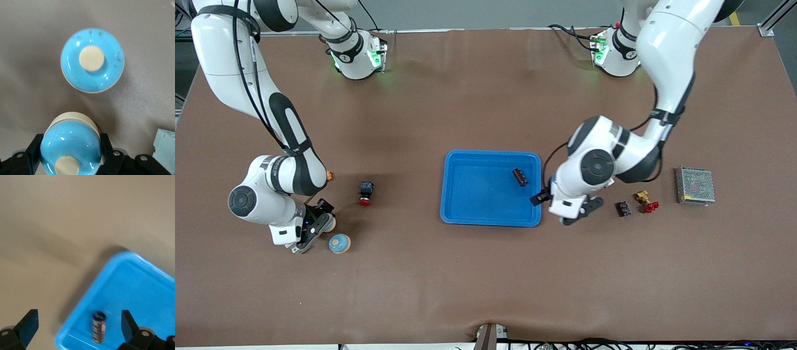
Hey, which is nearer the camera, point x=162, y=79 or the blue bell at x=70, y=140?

the blue bell at x=70, y=140

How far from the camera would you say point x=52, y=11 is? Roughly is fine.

147 mm

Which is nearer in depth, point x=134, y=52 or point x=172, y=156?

point x=172, y=156

